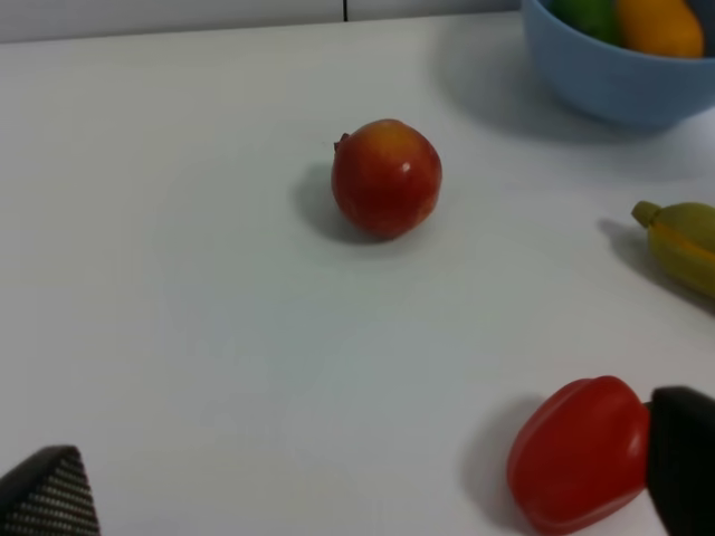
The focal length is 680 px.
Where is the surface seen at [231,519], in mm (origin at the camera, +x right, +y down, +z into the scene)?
(-62, 127, 339)

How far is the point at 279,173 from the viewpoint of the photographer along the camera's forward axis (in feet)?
1.661

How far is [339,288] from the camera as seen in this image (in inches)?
17.11

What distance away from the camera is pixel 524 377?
392mm

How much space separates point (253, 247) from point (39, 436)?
17.0 cm

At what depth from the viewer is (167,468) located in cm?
35.6

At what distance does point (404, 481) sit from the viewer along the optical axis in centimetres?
35.1

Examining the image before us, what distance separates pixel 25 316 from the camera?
419 mm

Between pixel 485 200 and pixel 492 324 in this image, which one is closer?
pixel 492 324

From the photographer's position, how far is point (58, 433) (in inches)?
14.52

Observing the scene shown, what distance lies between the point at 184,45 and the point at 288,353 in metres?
0.350

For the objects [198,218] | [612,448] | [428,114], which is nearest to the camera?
[612,448]

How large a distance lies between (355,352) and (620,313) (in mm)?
166

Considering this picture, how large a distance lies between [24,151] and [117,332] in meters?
0.200

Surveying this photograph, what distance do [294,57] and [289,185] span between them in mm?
167

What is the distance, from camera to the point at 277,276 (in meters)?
0.441

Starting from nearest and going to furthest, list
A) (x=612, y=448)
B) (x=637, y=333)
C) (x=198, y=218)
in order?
(x=612, y=448) < (x=637, y=333) < (x=198, y=218)

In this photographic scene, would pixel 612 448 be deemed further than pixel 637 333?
No

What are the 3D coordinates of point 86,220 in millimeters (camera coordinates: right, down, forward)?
(-187, -30, 474)

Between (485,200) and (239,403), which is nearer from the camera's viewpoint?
(239,403)

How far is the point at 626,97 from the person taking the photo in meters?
0.468

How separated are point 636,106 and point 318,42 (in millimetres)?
286

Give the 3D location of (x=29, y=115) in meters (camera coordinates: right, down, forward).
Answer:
(-0.262, -0.119, 0.550)
